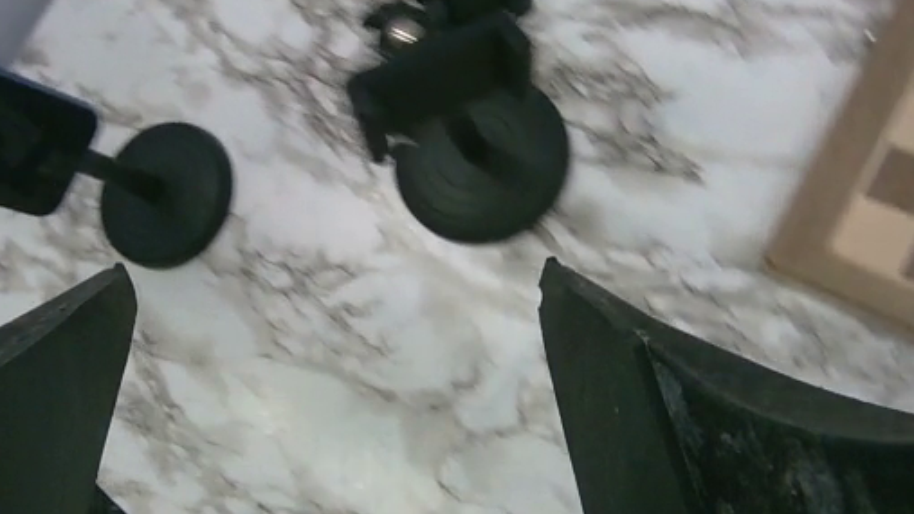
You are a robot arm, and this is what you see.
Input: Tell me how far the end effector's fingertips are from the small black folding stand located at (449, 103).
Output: That's about 15.7 centimeters.
